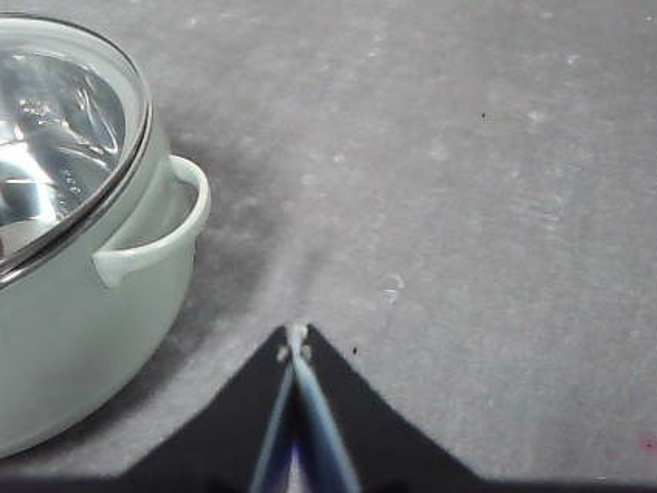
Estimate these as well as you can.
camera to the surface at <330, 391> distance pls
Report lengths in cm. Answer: 10.2 centimeters
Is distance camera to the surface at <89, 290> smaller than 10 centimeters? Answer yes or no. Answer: no
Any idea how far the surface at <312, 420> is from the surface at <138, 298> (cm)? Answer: 25.8 centimeters
